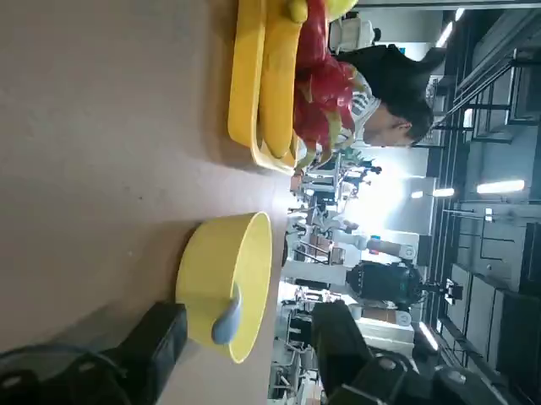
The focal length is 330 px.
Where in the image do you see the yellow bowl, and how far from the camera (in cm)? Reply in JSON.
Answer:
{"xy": [221, 272], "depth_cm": 21.2}

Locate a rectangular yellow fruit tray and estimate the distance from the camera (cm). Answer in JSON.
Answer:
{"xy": [241, 77], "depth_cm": 28.4}

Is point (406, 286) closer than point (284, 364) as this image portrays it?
Yes

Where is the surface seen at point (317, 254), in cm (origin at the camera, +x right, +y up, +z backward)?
(77.8, -85.3, -575.7)

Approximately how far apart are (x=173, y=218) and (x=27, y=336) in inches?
4.33

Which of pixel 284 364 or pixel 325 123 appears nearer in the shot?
pixel 325 123

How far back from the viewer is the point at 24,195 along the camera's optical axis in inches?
4.53

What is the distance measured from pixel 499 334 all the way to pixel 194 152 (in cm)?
621.2

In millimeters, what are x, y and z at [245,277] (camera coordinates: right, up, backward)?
(-26, -68, -310)

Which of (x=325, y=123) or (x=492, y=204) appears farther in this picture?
(x=492, y=204)

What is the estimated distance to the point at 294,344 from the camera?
5.457m

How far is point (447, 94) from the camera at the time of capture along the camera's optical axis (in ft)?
20.095

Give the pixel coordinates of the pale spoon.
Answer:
(226, 321)

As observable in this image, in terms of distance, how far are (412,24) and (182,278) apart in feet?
22.601

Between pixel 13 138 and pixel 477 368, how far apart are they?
261.50 inches

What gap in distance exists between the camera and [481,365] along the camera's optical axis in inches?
205.13

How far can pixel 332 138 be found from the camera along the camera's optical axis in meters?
0.395

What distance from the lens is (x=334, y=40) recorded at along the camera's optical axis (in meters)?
4.538

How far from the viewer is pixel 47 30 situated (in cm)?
11.8

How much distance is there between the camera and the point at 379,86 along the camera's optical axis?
0.881m
